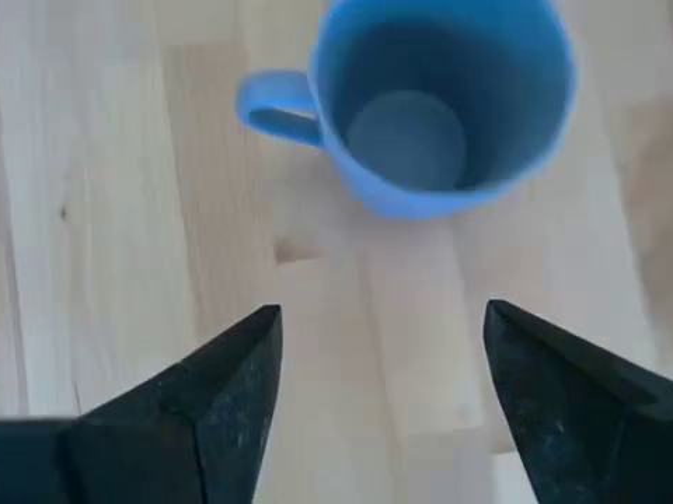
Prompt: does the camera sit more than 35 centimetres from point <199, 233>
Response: No

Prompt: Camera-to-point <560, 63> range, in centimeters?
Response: 14.8 centimetres

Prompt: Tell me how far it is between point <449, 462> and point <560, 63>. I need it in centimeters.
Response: 18.4 centimetres

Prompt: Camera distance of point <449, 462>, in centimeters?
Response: 22.4 centimetres

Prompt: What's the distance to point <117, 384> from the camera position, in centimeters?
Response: 23.0 centimetres

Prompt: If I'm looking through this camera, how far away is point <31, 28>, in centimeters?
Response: 24.6 centimetres

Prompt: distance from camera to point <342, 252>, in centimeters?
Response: 23.4 centimetres

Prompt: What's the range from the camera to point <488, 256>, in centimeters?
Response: 23.3 centimetres

